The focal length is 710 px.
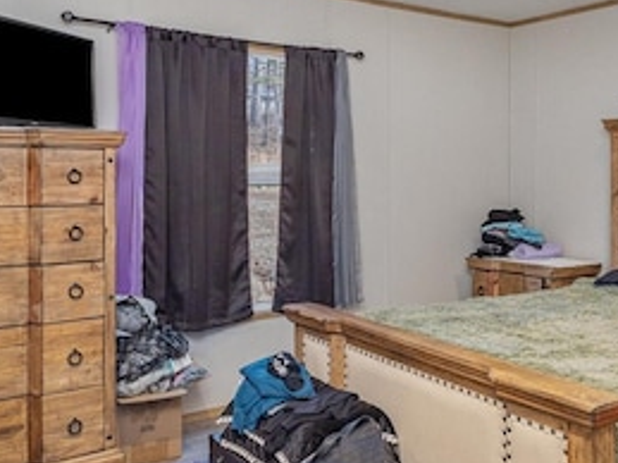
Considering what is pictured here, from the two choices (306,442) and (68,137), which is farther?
(68,137)

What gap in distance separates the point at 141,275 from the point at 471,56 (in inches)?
108

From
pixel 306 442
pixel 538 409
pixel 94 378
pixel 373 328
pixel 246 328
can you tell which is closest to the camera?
pixel 538 409

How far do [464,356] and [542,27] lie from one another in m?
3.46

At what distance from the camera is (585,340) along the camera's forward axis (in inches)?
107

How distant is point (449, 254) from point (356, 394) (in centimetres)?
245

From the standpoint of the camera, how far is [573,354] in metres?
2.49

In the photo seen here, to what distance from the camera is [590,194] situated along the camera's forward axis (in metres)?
4.59

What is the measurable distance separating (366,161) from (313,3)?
104 centimetres

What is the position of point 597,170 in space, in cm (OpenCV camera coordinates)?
(193, -40, 452)

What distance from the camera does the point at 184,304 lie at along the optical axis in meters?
3.98

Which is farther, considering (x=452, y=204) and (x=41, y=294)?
(x=452, y=204)

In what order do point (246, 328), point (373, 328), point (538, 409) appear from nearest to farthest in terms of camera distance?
point (538, 409) → point (373, 328) → point (246, 328)

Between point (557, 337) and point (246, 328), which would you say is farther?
point (246, 328)

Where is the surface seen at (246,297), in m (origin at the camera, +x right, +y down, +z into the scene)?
(-0.33, 0.36, 4.20)

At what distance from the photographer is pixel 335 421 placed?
7.79 ft

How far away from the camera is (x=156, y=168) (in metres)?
3.87

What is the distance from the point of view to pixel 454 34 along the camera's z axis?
16.1 feet

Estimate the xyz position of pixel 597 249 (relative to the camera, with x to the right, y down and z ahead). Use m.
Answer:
(1.94, 0.12, 4.57)

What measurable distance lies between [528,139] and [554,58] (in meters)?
0.62

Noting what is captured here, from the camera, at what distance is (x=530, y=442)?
1.96m

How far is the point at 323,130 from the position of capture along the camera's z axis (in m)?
4.37

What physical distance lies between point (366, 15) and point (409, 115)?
0.72m
